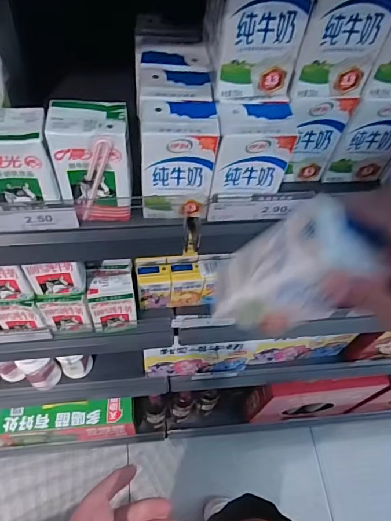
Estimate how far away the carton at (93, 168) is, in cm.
38.2
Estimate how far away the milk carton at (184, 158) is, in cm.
39.2
